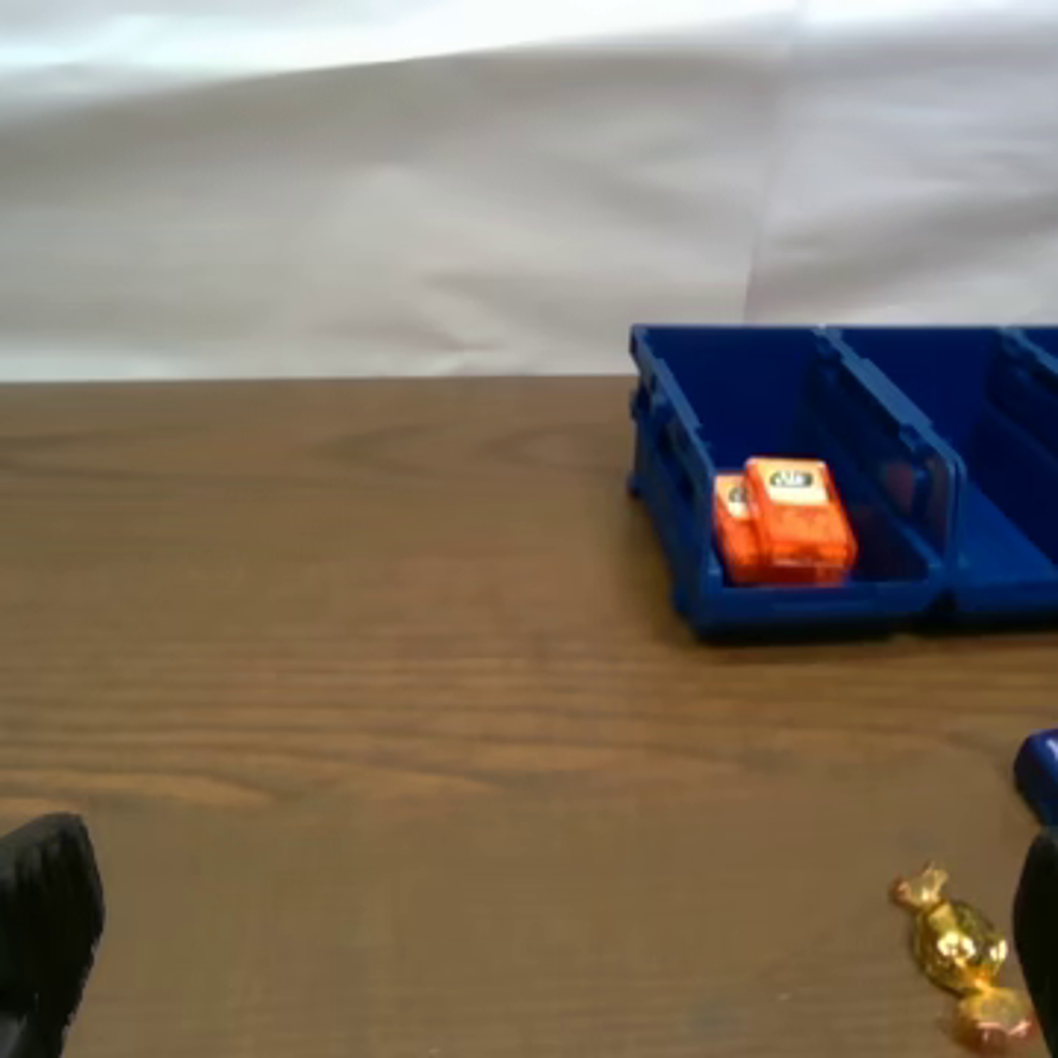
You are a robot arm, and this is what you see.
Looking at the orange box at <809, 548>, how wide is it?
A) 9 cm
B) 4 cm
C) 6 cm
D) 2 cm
B) 4 cm
